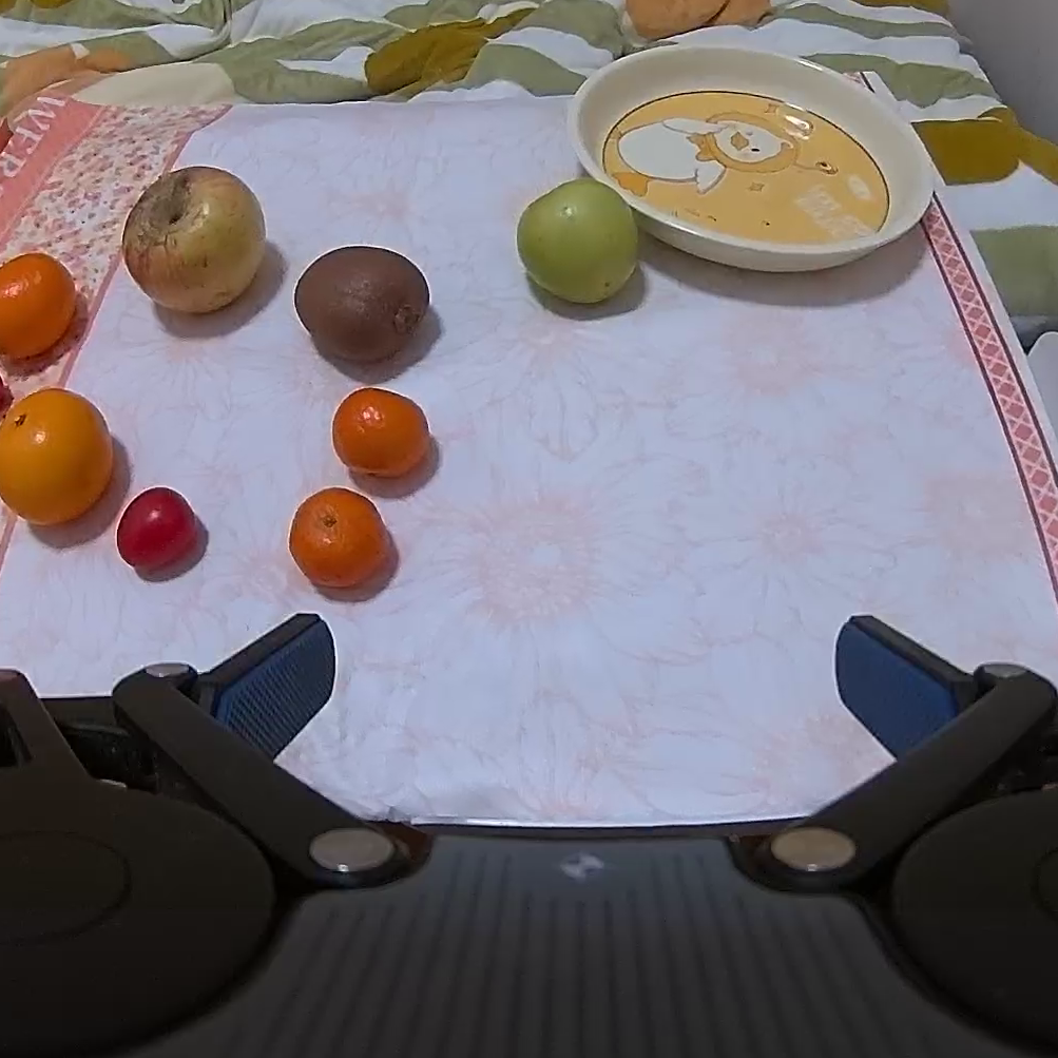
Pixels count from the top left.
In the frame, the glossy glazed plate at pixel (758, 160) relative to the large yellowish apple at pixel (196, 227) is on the right.
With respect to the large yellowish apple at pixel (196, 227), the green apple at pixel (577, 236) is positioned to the right in the frame.
